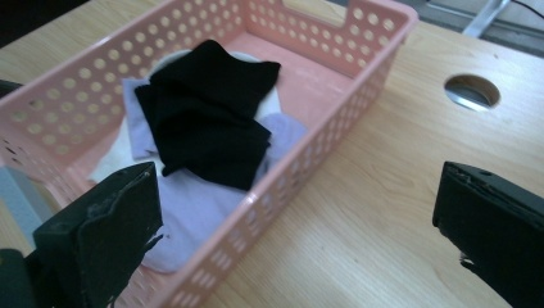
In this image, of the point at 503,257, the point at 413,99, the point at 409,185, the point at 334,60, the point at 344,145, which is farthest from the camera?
the point at 334,60

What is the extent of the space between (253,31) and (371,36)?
0.158 metres

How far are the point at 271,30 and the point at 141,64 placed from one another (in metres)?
0.153

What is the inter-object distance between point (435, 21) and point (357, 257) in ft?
4.714

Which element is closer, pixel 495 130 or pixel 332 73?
pixel 495 130

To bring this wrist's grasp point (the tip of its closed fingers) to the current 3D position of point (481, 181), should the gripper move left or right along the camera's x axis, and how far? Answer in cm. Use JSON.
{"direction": "right", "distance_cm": 4.6}

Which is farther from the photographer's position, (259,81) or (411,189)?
(259,81)

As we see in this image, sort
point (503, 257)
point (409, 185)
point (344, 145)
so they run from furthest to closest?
point (344, 145), point (409, 185), point (503, 257)

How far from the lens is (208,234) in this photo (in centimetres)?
21.7

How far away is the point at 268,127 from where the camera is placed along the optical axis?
10.34 inches

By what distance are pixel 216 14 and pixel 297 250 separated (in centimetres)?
26.6

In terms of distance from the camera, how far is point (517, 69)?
0.283 m

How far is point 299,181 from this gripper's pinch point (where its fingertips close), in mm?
110

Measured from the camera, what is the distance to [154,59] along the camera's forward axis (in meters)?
0.283

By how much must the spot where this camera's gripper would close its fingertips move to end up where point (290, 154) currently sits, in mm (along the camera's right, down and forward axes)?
(2, -6, 48)

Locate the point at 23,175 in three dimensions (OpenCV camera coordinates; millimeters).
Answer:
(-166, 14, 186)

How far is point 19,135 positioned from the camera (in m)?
0.224

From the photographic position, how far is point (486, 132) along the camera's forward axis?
24.9cm

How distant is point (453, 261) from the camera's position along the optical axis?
0.196 m

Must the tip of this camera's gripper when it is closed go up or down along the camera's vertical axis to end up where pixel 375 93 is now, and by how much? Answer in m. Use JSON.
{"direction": "up", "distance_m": 0.063}

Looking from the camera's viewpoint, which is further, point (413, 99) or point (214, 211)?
point (413, 99)

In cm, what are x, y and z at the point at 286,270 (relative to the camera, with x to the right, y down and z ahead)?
(1.1, 8.6, 20.4)

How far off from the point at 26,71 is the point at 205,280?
0.392 meters

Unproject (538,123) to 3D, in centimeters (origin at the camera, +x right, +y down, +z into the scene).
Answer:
(23.8, -2.7, 24.8)

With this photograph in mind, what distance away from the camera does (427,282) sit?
191 mm

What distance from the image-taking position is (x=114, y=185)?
72mm

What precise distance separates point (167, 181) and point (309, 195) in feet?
0.396
